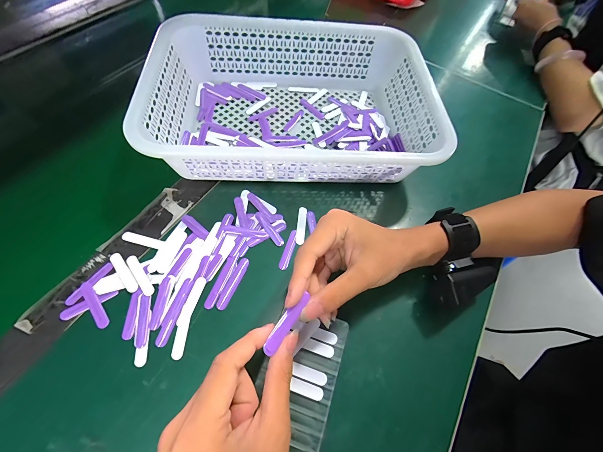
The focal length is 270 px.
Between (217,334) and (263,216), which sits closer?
(217,334)

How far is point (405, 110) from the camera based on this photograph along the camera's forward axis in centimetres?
39.5

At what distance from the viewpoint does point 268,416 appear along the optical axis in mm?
174

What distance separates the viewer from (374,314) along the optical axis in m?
0.288

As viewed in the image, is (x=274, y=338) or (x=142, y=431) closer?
(x=274, y=338)

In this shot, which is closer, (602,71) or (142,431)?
(142,431)

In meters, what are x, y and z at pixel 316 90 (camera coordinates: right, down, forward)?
(0.025, -0.224, 0.452)

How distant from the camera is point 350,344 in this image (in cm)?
27.2

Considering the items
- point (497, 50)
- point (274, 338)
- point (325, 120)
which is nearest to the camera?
point (274, 338)

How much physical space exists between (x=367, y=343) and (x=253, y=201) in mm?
207

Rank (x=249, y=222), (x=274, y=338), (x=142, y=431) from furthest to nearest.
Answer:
(x=249, y=222) → (x=142, y=431) → (x=274, y=338)

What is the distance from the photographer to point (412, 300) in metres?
0.299

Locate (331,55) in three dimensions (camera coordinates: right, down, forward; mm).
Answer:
(47, -270, 432)

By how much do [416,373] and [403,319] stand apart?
51 millimetres

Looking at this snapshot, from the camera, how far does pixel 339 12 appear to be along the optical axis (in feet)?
2.201

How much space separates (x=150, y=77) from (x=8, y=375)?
0.327 m

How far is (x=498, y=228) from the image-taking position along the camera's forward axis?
0.939 ft

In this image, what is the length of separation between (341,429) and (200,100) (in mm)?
454

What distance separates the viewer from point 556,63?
50.7 centimetres

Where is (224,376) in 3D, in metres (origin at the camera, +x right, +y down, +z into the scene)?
(-0.047, 0.091, 0.166)

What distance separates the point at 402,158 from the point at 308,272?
6.58 inches

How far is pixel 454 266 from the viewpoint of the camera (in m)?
0.276

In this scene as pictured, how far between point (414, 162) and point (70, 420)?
0.395 meters
